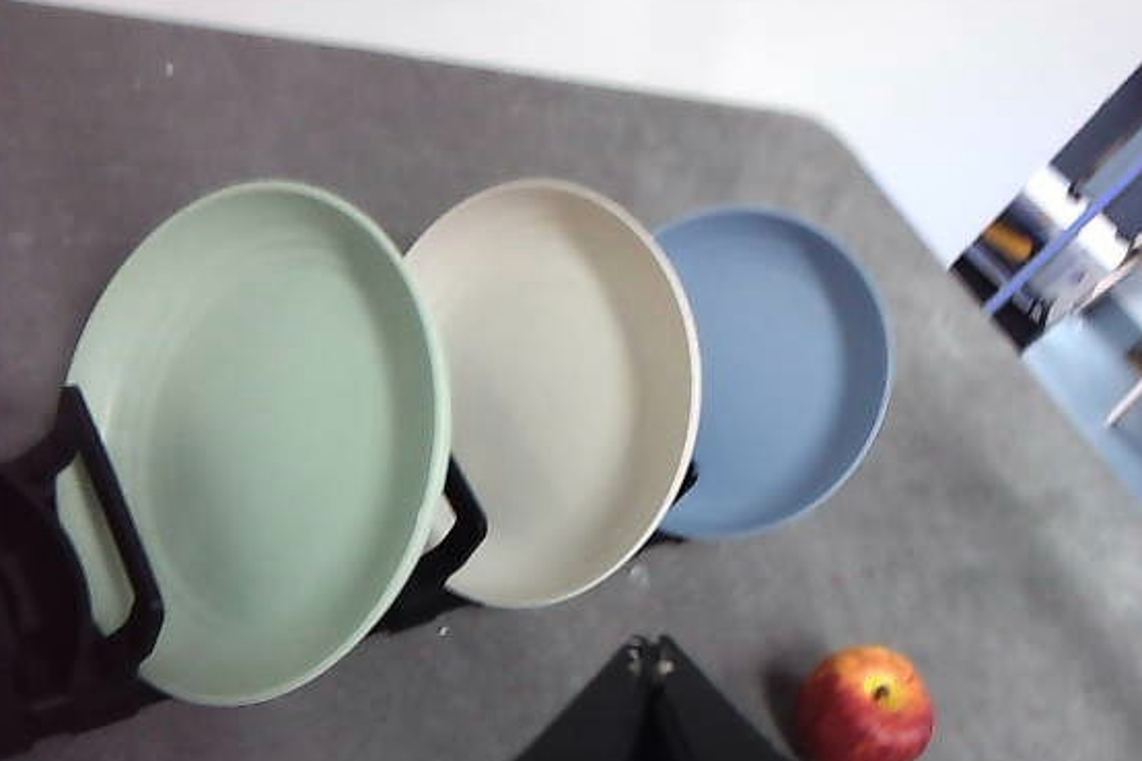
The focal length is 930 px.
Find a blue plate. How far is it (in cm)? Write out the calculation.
Location: (787, 309)
Edges: (772, 211), (778, 524)
Size in pixels = √((778 - 772)² + (524 - 211)²) = 313 px
Real size ≈ 17.7 cm
Distance = focal length × real size / size in pixels = 930 × 17.7 / 313 = 52.6 cm
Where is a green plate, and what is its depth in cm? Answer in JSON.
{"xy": [256, 365], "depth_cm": 38.2}
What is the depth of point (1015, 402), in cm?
89.4
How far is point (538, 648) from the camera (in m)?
0.486
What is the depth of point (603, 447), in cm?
42.5
